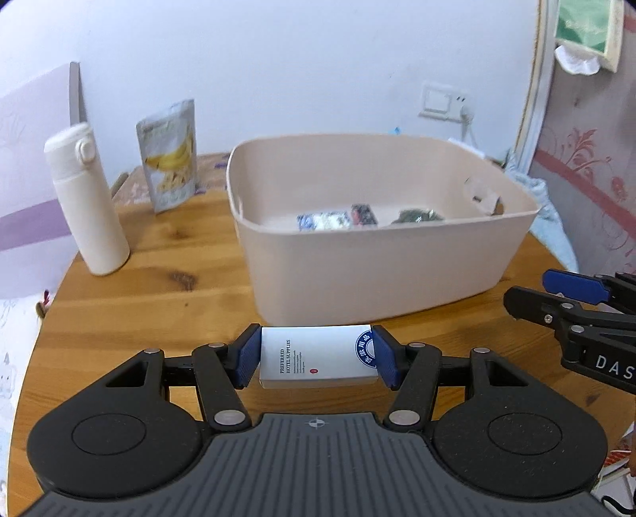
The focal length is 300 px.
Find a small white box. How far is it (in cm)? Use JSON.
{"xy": [297, 356], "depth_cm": 13.4}
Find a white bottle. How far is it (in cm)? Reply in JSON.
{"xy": [98, 243], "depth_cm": 28.0}
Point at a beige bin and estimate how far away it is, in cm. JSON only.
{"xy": [338, 277], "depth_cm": 20.4}
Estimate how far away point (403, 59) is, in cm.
54.7
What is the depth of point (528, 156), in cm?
72.3
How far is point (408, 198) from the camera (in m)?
0.41
